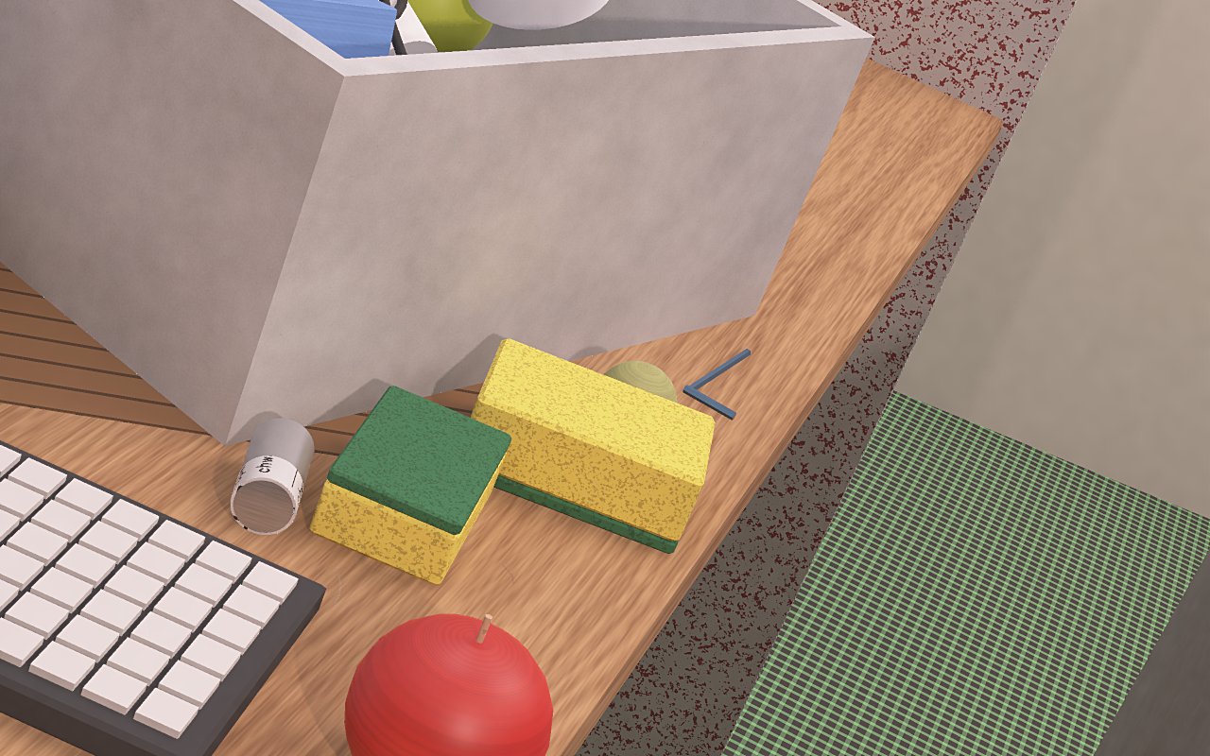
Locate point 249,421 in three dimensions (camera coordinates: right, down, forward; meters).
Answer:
(-0.147, 0.018, 0.928)

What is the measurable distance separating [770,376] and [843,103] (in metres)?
0.149

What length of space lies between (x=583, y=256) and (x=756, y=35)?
141 millimetres

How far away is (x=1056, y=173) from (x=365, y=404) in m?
2.630

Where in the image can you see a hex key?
(710, 377)

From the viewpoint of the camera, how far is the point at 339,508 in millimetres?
881

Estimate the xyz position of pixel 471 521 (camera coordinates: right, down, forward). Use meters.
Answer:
(-0.054, 0.058, 0.911)

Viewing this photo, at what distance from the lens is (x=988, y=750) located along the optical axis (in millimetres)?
2788

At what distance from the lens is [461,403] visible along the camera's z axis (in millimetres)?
1030

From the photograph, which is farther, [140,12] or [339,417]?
[339,417]

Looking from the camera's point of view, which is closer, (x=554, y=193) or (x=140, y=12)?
(x=140, y=12)

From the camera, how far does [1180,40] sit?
335.9 centimetres

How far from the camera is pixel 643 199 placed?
3.529 feet

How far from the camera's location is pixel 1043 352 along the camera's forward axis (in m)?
3.589

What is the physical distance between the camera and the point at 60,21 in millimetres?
944

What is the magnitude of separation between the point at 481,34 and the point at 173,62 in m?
0.323

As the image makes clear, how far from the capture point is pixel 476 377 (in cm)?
104.8

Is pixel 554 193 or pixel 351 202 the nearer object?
pixel 351 202
